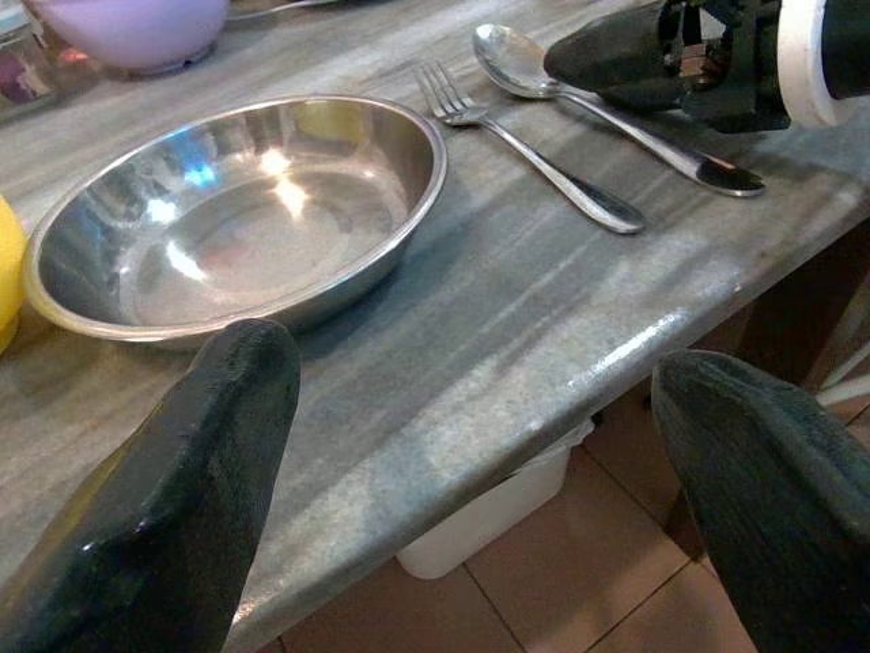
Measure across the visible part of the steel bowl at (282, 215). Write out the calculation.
True size ~ 15.0 cm
Endpoints: (27, 256), (441, 191)
Size in pixels = sqrt((441 - 27)**2 + (256 - 191)**2) = 419 px
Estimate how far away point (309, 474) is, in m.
0.154
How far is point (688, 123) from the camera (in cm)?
25.1
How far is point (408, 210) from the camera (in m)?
0.221
